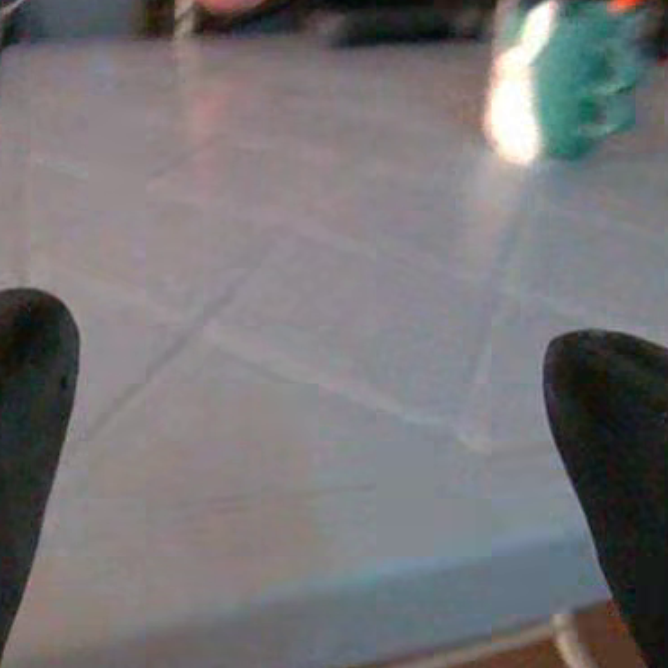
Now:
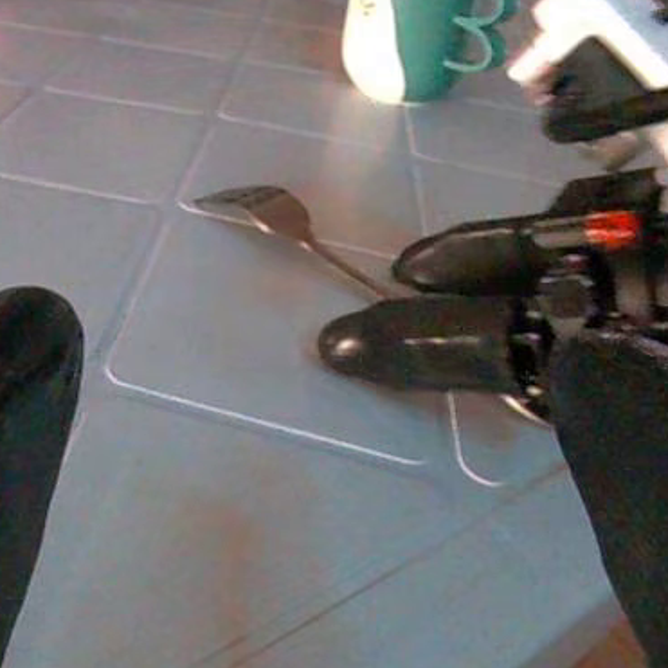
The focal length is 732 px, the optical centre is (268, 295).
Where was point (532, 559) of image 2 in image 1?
[489, 497]
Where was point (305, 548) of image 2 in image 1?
[309, 457]
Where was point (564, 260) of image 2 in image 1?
moved
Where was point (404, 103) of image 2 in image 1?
[538, 160]
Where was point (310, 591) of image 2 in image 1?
[302, 482]
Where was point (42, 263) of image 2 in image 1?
[185, 256]
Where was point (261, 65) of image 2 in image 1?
[417, 126]
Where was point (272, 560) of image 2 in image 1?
[281, 459]
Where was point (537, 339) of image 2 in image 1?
moved
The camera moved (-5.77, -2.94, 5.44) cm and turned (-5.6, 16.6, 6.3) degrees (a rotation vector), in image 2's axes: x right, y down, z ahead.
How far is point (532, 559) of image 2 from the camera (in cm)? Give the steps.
Same point in image 1: (489, 497)
Lens distortion: small
Corrected for the turn = (489, 497) rotated by (5.6, -16.6, -6.3) degrees = (284, 402)
Disparity in x = 284 − 532 = -248 px
Pixels from centre = 284 − 268 = 16 px
Depth = (focal length × move right − pixels from centre × move ahead) ÷ disparity = (732 × (-5.77) − 16 × 5.44) ÷ (-248) = (-4223.64 − 87.04) ÷ (-248) = -4310.68 ÷ (-248) = 17.4 cm
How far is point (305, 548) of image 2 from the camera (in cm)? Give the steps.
Same point in image 1: (309, 457)
Lens distortion: small
Corrected for the turn = (309, 457) rotated by (5.6, -16.6, -6.3) degrees = (109, 392)
Disparity in x = 109 − 305 = -196 px
Pixels from centre = 109 − 268 = -159 px
Depth = (focal length × move right − pixels from centre × move ahead) ÷ disparity = (732 × (-5.77) − (-159) × 5.44) ÷ (-196) = (-4223.64 − (-864.96)) ÷ (-196) = -3358.68 ÷ (-196) = 17.1 cm
